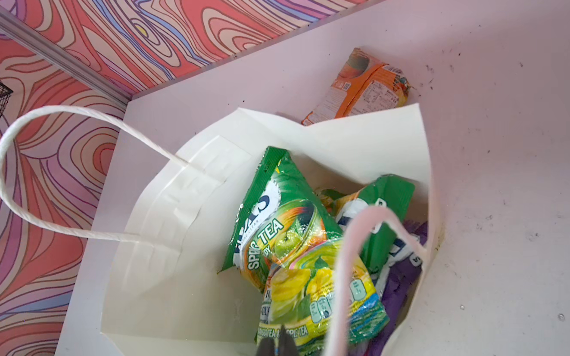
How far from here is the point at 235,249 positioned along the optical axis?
26.4cm

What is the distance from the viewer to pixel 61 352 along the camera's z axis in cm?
63.6

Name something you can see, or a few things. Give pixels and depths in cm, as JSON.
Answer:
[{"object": "orange-white packet", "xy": [362, 85], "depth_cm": 42.8}, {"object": "green packet", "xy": [278, 215], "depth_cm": 23.0}]

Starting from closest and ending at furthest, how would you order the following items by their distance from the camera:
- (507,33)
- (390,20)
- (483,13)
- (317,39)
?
(507,33)
(483,13)
(390,20)
(317,39)

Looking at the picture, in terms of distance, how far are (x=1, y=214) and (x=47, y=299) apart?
224 millimetres

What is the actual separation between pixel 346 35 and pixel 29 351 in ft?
3.169

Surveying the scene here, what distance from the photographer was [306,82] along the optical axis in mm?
538

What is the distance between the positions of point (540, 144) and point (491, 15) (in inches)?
7.47

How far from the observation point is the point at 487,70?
39.0 cm

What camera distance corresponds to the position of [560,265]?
11.50 inches

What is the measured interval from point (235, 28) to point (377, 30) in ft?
1.025

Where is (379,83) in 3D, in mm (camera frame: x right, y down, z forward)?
(131, -124, 415)

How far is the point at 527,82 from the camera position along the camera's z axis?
1.187 feet

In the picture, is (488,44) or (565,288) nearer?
(565,288)

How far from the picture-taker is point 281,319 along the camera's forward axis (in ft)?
0.699

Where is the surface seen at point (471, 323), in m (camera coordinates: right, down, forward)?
(0.194, 0.143, 0.308)

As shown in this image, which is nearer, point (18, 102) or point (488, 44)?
point (488, 44)

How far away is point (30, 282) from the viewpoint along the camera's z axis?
67.3cm
